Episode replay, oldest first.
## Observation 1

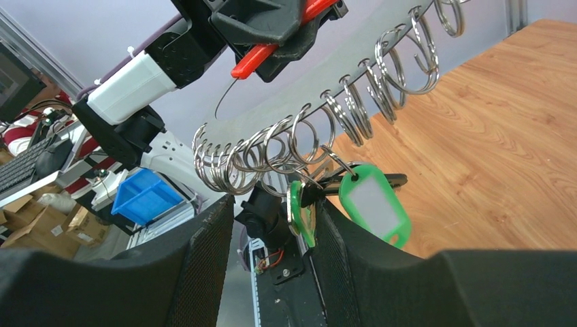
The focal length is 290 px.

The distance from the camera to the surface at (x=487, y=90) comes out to 63.6 centimeters.
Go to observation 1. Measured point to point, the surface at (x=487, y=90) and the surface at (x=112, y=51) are 84.3 centimeters apart.
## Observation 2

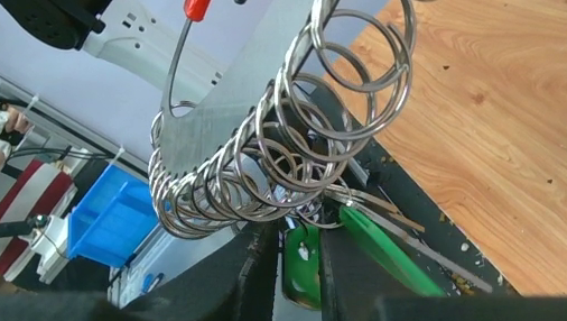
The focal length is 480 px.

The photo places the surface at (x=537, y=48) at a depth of 49.2 centimeters.
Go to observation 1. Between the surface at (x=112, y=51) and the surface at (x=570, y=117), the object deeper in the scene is the surface at (x=112, y=51).
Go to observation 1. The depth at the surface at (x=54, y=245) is 297.9 centimeters.
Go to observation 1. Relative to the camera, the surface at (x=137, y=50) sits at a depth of 35.2 centimeters.
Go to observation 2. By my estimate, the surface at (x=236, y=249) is 10.6 centimeters from the camera.
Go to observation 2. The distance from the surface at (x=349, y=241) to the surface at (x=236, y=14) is 76.6 centimeters.
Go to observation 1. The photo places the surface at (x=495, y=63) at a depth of 68.3 centimeters.
